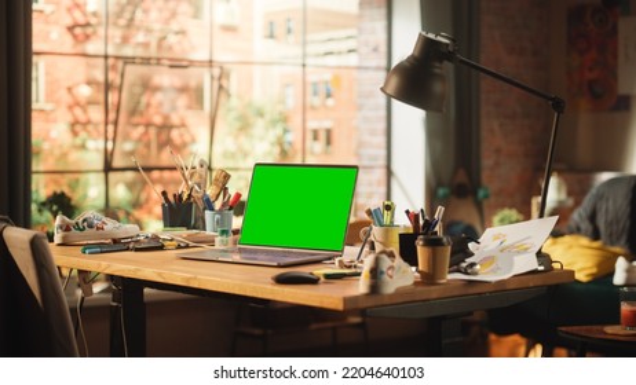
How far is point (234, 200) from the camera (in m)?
3.764
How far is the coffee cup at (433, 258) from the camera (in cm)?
277.1
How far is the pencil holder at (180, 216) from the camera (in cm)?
395.9
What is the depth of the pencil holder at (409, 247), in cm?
297.9
